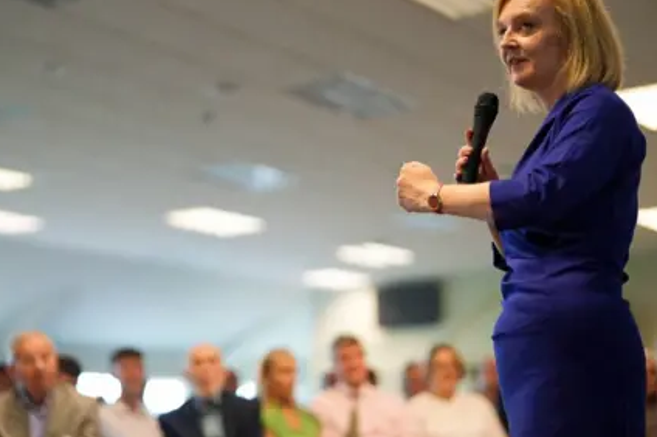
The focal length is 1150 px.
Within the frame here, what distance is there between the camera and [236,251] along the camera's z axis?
522 inches

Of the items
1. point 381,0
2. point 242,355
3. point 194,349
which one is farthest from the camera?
point 242,355

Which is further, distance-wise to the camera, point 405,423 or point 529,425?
point 405,423

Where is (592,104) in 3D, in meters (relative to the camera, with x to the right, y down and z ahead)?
(0.35, -0.15, 1.51)

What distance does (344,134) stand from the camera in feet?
27.7

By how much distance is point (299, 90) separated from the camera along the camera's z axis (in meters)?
7.39

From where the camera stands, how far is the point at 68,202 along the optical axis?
10506mm

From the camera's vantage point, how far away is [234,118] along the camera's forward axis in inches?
314

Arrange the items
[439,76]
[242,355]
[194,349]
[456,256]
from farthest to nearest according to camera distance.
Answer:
1. [242,355]
2. [456,256]
3. [439,76]
4. [194,349]

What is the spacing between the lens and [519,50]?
1.62 meters

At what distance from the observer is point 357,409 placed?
5321mm

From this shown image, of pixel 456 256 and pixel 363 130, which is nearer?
pixel 363 130

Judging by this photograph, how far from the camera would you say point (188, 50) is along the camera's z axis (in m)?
6.54

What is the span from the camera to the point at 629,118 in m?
1.55

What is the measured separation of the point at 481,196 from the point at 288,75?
18.5 ft

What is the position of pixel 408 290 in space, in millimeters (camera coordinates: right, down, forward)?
(1097, 992, 15827)

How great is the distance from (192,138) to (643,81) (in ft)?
10.5

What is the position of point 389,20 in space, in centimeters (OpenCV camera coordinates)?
(32, -105, 612)

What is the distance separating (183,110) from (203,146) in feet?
3.10

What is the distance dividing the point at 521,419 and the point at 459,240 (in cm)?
1142

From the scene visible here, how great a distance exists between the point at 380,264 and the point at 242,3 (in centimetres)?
891

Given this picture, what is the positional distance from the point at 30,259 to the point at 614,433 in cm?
1208

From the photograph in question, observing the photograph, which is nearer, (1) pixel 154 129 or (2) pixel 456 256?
(1) pixel 154 129
